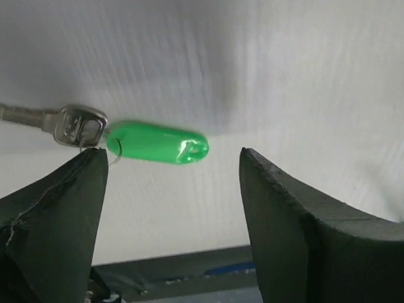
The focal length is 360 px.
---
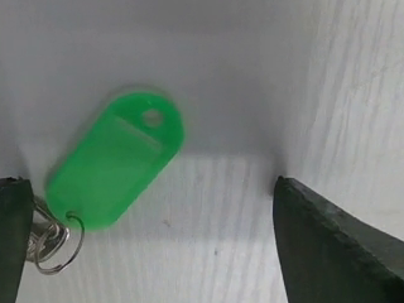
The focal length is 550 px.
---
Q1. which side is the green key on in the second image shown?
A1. left

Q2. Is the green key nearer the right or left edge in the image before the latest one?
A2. left

